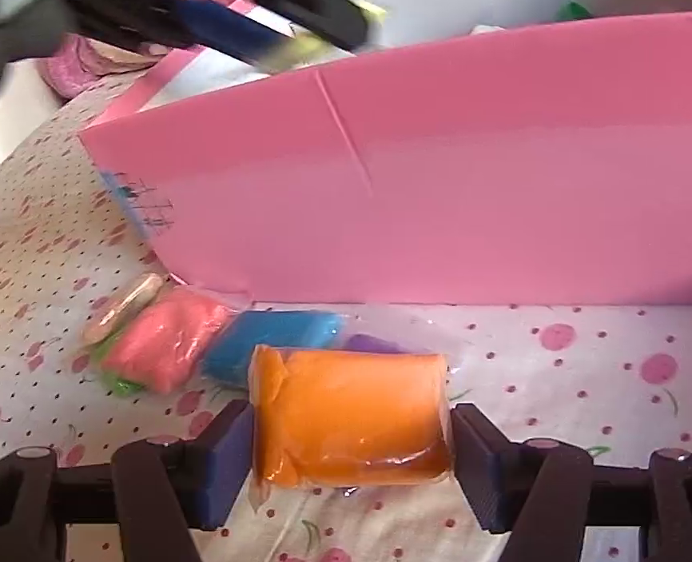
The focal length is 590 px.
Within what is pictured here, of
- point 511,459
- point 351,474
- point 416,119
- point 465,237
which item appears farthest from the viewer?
point 465,237

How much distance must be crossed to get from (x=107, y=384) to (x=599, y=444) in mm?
223

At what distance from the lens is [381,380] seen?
137mm

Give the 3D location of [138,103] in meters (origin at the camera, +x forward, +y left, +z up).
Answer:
(0.276, 0.104, 0.089)

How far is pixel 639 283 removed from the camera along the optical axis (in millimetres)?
191

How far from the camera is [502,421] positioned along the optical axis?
187 mm

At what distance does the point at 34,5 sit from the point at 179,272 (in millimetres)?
171

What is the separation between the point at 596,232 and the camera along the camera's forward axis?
184 millimetres

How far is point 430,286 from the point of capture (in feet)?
0.764

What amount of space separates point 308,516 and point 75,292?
25.6cm

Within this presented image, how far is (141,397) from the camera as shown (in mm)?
264

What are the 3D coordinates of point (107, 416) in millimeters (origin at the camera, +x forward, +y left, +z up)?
(262, 113, -65)

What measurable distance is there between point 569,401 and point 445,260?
0.070m

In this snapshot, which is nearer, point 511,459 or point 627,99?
point 511,459

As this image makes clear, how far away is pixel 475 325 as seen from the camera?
223 millimetres

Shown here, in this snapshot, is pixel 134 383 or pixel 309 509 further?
pixel 134 383

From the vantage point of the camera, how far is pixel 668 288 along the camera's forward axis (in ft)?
0.615

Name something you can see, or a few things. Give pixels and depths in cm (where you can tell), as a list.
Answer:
- blue bag [275, 336]
- desk [626, 369]: 18.1 cm
- orange clay bag [347, 417]: 13.2 cm
- pink bag [167, 350]: 24.3 cm
